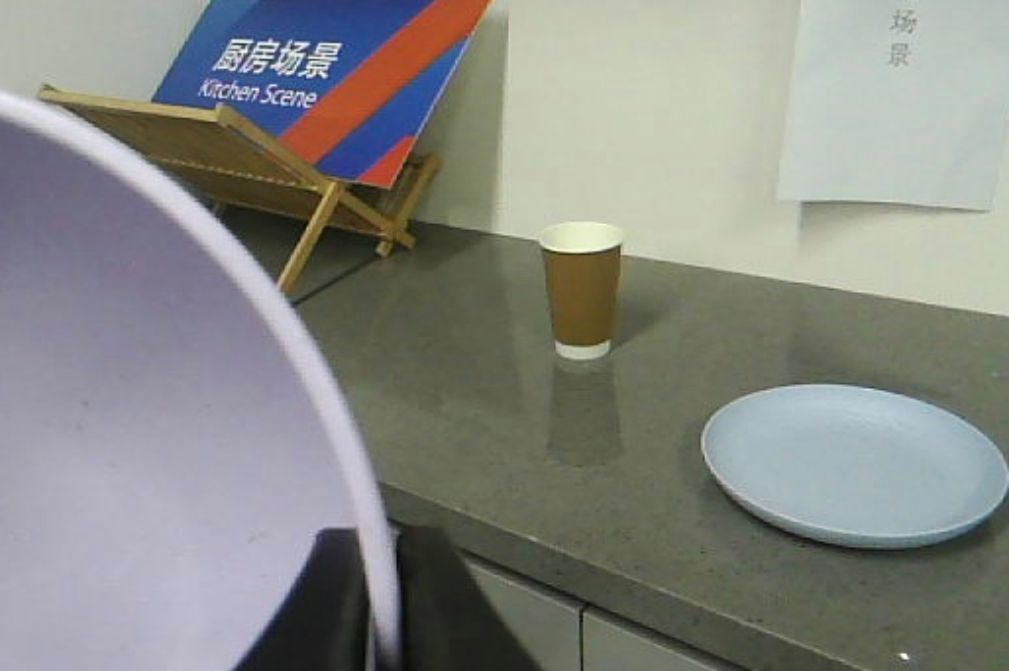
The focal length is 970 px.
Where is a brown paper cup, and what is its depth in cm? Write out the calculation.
Location: (580, 250)
Edges: (582, 222), (582, 358)
Size in pixels = 358 - 222 = 136 px
Real size: about 14.7 cm
Distance = focal length * real size / size in pixels = 970 * 14.7 / 136 = 104.8 cm
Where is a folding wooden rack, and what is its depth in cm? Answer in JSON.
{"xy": [214, 150], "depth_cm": 126.1}
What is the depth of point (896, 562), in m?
0.709
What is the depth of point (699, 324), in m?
1.092
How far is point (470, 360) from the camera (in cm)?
107.0
